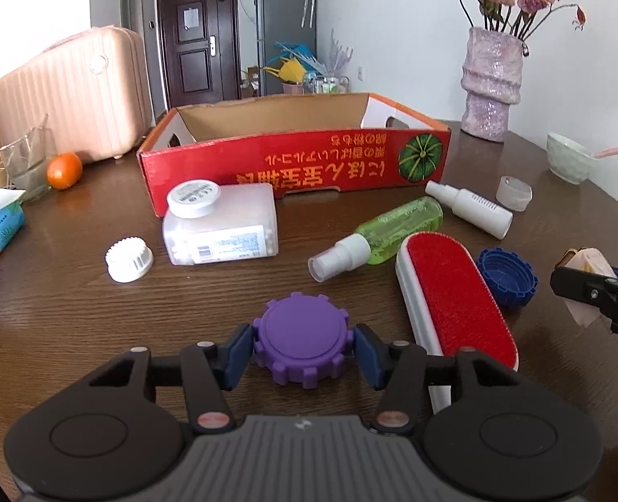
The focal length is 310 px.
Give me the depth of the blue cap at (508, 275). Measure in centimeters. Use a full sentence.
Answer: The estimated depth of the blue cap at (508, 275) from the camera is 20.1 centimeters.
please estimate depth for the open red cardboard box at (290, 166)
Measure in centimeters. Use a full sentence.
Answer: The open red cardboard box at (290, 166) lies at roughly 28.6 centimeters from the camera.
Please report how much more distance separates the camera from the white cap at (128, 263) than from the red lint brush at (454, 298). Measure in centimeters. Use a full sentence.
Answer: With the red lint brush at (454, 298) set to zero depth, the white cap at (128, 263) sits at 4.5 centimeters.
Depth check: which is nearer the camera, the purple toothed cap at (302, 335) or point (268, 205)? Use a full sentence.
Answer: Comparing the purple toothed cap at (302, 335) and point (268, 205), the smaller distance from the camera belongs to the purple toothed cap at (302, 335).
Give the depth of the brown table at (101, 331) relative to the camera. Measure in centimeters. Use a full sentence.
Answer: The estimated depth of the brown table at (101, 331) from the camera is 17.4 centimeters.
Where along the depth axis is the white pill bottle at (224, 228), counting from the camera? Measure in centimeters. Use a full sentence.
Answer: From where the picture was taken, the white pill bottle at (224, 228) is about 20.8 centimeters away.
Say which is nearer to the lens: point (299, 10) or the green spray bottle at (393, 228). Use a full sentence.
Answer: Of point (299, 10) and the green spray bottle at (393, 228), the shallower in depth is the green spray bottle at (393, 228).
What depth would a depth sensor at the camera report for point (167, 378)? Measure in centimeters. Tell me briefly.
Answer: The range from the camera to point (167, 378) is 9.2 centimeters.
